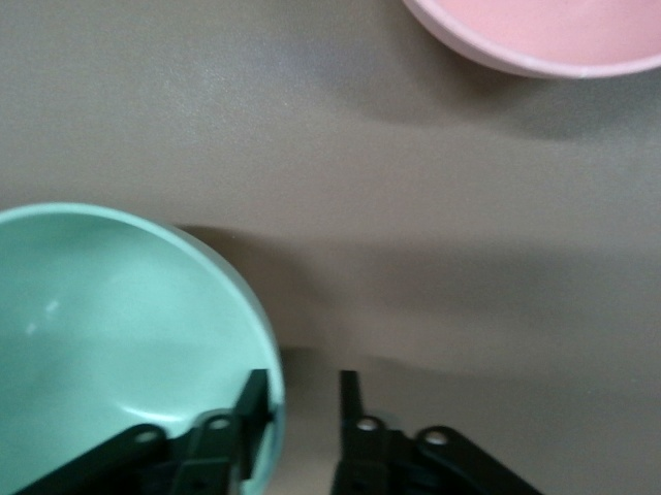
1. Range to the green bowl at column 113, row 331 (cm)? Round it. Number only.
18
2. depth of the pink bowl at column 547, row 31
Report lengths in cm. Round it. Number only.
14
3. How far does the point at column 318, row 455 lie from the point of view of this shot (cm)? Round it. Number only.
19
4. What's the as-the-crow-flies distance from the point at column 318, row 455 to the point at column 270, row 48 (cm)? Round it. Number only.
19
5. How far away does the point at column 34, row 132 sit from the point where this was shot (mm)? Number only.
177
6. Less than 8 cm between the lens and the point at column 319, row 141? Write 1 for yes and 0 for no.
0
